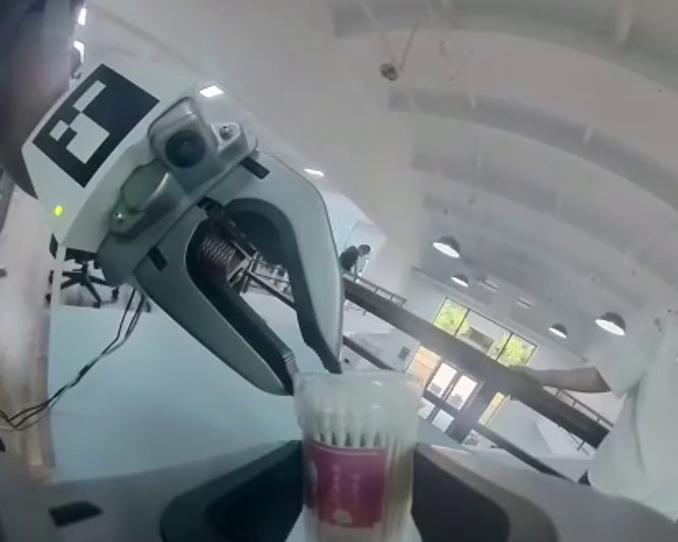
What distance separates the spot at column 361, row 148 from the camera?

about 4280 mm

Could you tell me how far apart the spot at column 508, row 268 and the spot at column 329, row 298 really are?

about 6484 mm

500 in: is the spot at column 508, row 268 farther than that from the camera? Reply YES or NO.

NO

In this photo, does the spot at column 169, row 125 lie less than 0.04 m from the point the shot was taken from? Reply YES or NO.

NO

